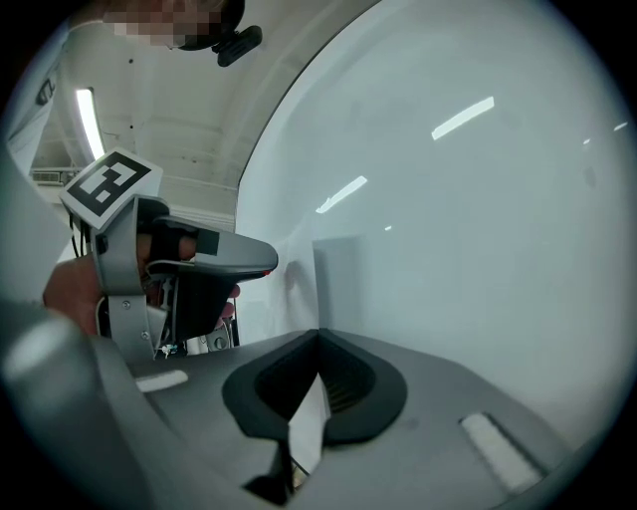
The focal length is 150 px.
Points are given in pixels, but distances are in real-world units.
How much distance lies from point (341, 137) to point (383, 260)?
12.6 centimetres

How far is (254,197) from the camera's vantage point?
33.9 centimetres

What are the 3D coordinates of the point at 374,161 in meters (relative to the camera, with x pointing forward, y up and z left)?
(0.101, 0.070, -0.043)

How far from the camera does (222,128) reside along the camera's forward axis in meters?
1.721

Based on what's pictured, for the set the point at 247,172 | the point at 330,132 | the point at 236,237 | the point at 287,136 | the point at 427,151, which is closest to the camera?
the point at 427,151

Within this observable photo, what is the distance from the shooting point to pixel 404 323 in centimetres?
7.9

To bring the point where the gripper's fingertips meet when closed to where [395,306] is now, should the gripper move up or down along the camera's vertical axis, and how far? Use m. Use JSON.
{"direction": "up", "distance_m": 0.020}

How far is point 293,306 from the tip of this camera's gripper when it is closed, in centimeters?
7.6

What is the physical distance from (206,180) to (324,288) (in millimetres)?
3761

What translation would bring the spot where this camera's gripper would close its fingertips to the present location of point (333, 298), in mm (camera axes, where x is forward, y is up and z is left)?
(27, 12, -21)

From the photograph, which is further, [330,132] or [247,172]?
[247,172]

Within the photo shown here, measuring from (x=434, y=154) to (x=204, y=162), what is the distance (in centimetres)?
348.0

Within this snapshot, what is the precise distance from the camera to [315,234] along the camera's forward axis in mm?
151

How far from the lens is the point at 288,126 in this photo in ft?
0.757

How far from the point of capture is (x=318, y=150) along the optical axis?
15.5 centimetres

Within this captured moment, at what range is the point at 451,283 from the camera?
2.42 inches

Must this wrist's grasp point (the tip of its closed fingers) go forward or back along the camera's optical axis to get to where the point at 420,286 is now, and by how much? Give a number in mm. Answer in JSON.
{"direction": "back", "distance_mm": 32}

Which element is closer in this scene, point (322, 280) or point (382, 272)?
point (382, 272)

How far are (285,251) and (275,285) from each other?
2.29 inches

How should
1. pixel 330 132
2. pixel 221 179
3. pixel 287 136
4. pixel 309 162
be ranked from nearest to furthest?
pixel 330 132, pixel 309 162, pixel 287 136, pixel 221 179

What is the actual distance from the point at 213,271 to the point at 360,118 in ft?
0.598

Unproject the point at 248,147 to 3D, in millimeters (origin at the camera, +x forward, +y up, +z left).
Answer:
(2196, 1853, 1247)

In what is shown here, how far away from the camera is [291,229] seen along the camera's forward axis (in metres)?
0.189

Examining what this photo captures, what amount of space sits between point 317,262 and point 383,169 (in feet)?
0.324

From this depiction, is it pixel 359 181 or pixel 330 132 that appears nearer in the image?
pixel 359 181

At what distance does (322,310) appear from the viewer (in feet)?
0.466

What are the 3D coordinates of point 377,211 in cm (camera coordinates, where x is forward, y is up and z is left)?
(10.0, 2.9, -4.1)
